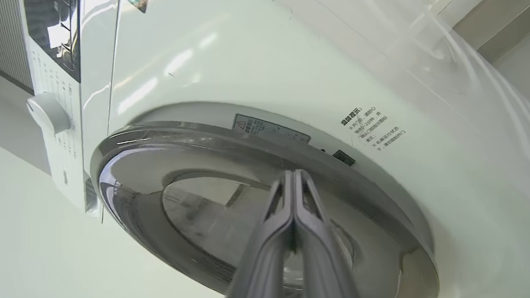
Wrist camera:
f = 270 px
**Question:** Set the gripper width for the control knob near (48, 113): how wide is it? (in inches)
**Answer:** roughly 1.4 in

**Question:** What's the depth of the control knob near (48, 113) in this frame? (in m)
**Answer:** The control knob near (48, 113) sits about 0.306 m away.

